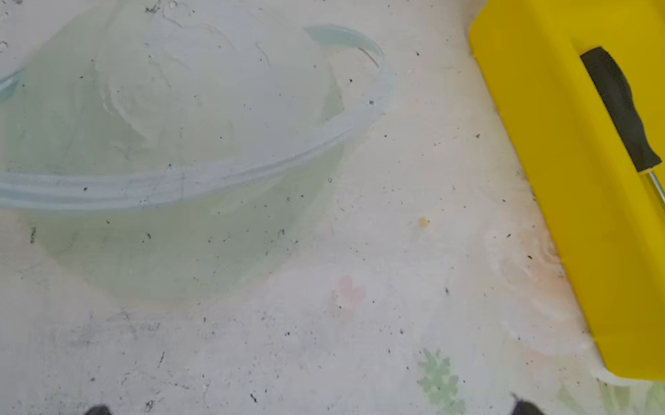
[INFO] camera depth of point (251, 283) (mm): 260
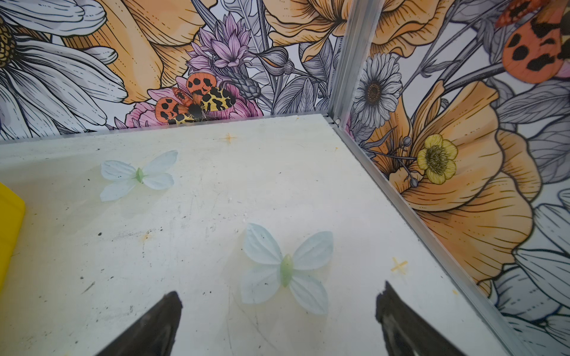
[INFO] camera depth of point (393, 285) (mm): 205
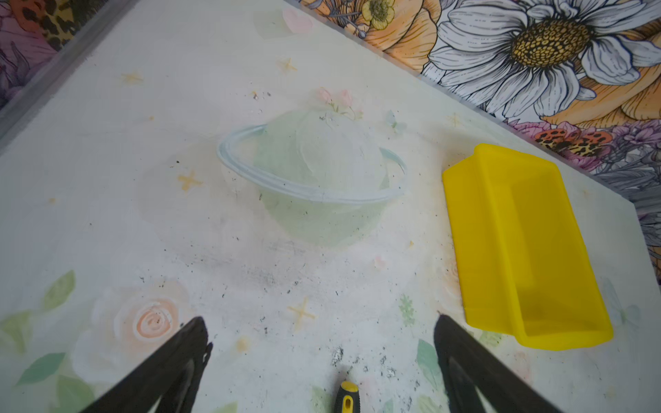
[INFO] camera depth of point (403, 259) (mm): 318
